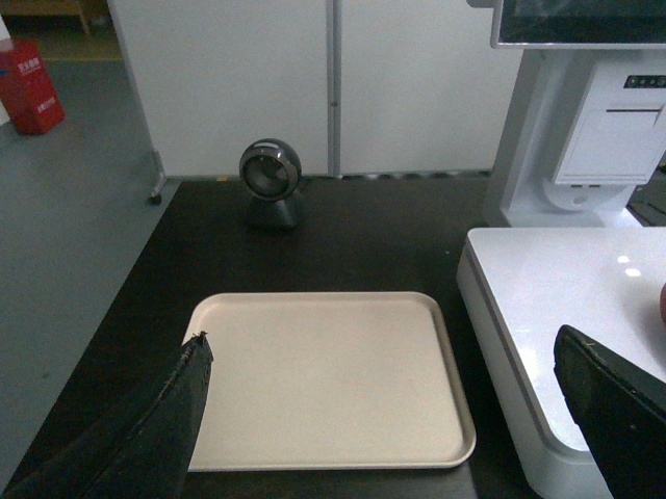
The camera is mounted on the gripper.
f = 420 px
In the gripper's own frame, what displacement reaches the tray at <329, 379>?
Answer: left: 0.023 m / down: 0.269 m / forward: 0.244 m
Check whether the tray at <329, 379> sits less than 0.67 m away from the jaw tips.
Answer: yes
